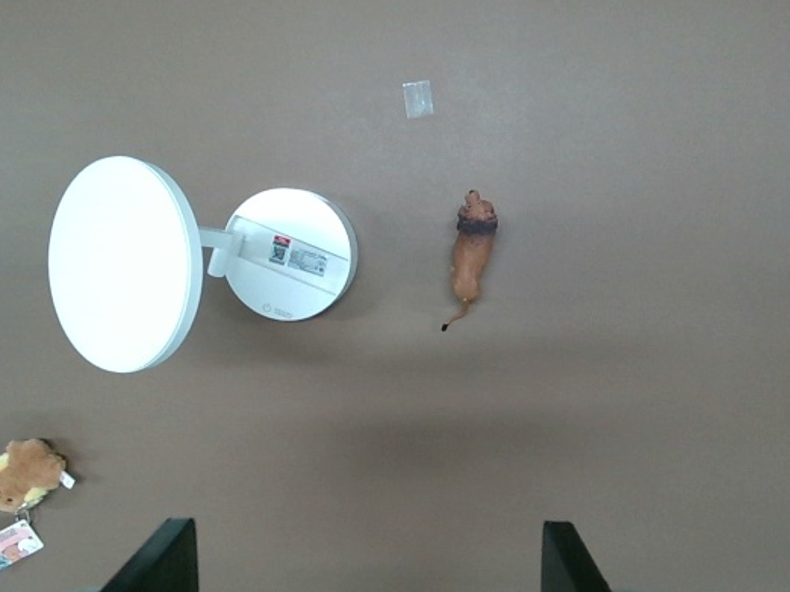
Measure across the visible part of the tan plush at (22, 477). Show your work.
Physical span ≈ 5.7 cm
Opposite edges: (2, 455), (42, 499)
Apparent span = sqrt((42 - 2)^2 + (499 - 455)^2) = 59 px
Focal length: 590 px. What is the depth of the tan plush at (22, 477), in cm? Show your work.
Distance = focal length * physical span / apparent span = 590 * 5.7 / 59 = 57.0 cm
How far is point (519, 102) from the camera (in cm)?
51.1
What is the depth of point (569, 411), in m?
0.551
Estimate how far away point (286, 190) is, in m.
0.505
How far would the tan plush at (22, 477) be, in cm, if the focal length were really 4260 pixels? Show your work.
Distance = focal length * physical span / apparent span = 4260 * 5.7 / 59 = 411.6 cm
